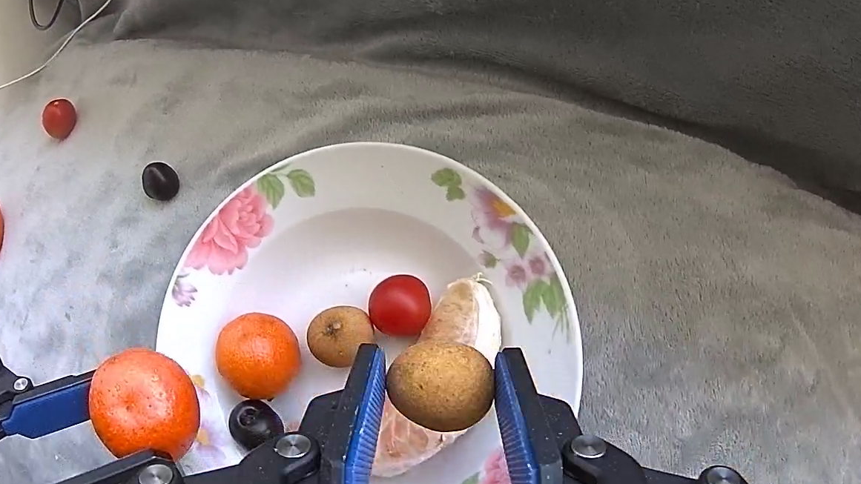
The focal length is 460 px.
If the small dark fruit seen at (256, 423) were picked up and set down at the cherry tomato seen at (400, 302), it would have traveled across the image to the right.
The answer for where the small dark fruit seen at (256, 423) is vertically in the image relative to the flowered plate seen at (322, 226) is down.
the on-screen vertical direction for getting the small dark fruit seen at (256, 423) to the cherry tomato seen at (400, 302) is up
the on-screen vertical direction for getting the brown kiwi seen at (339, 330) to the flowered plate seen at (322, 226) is up
